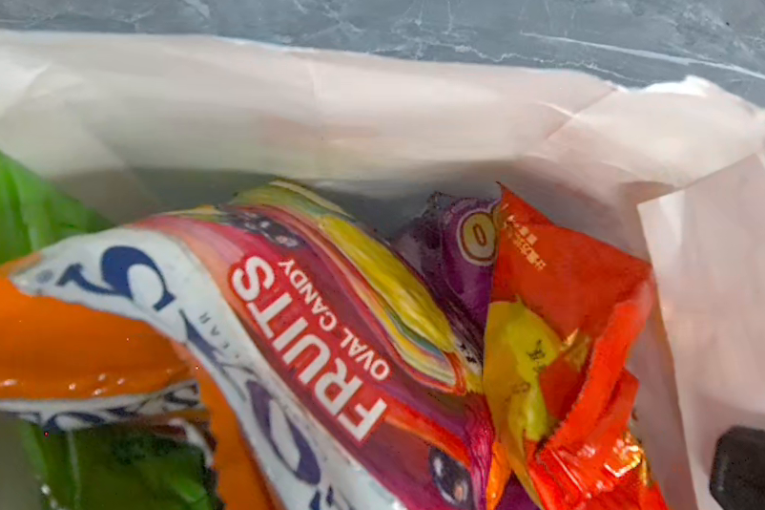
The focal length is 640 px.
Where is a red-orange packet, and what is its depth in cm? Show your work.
Position in the image: (578, 362)
Opposite edges: (492, 411), (637, 391)
Apparent span = √((637 − 492)² + (411 − 391)²) = 146 px
True span ≈ 3.6 cm
Distance = focal length × true span ÷ apparent span = 640 × 3.6 ÷ 146 = 15.8 cm
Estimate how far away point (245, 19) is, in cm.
40.4
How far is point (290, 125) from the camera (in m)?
0.149
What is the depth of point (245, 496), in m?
0.110
